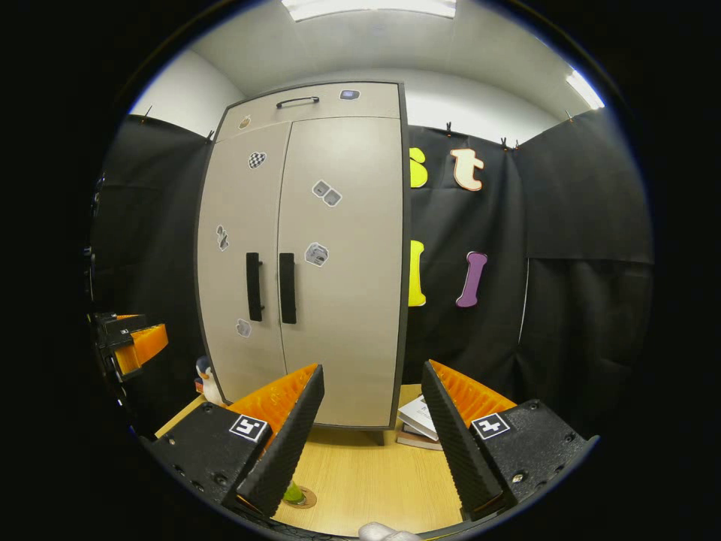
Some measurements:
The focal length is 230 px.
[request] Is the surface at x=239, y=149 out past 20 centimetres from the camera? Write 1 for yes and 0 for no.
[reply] 1
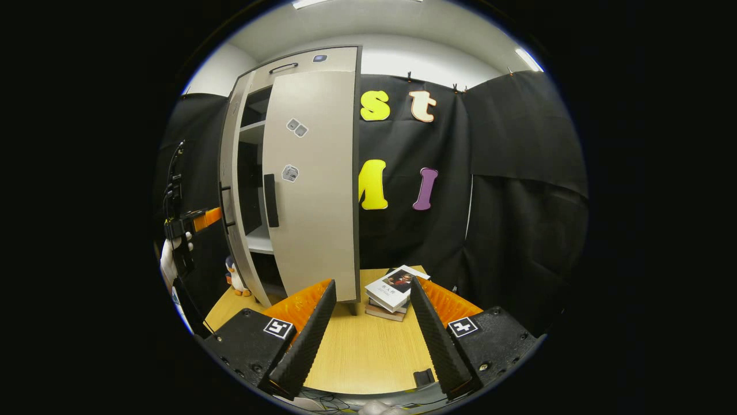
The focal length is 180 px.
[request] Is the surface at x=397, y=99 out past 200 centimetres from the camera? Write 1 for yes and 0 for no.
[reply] 0
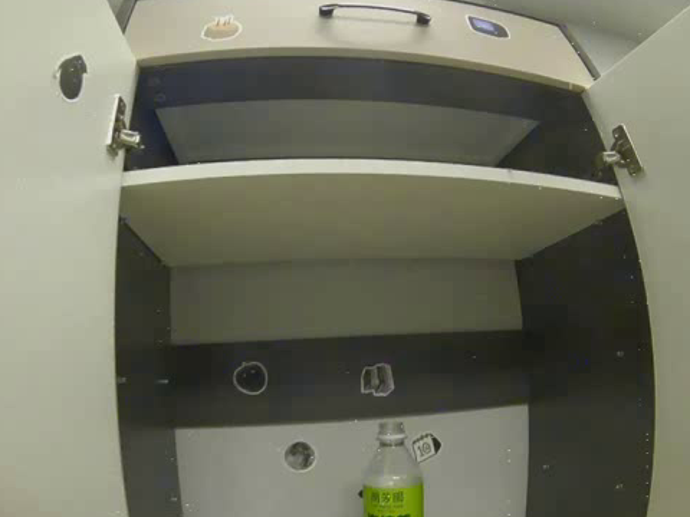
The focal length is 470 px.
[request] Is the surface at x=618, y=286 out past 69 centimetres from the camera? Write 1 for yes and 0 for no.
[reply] 0
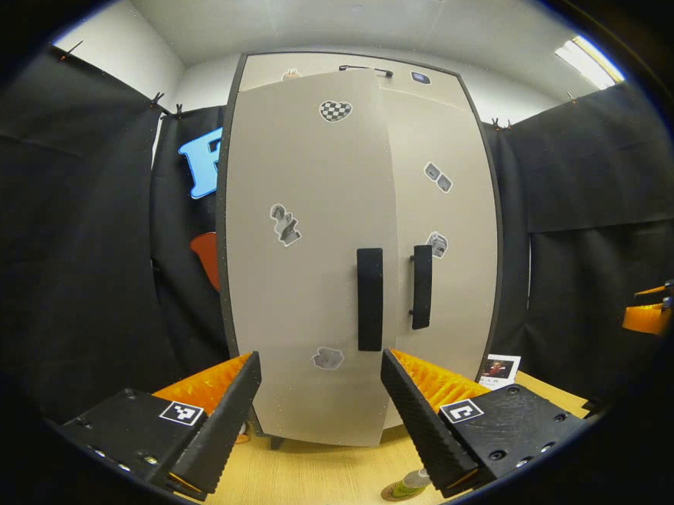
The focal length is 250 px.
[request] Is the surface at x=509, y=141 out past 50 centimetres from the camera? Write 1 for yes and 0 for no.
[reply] 1
